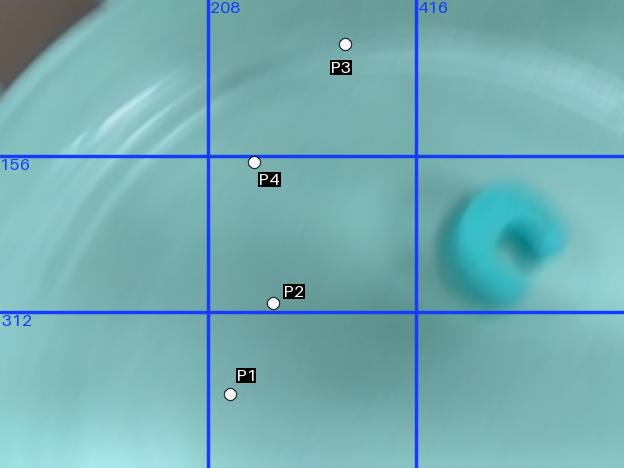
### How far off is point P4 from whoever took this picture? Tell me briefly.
7.6 in or so.

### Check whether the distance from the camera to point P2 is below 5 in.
no

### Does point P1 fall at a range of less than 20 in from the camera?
yes

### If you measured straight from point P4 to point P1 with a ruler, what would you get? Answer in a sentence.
The distance is about 1.9 in.

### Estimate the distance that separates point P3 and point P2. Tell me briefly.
Best guess: 2.2 in.

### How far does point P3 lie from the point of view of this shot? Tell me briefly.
Around 7.7 in.

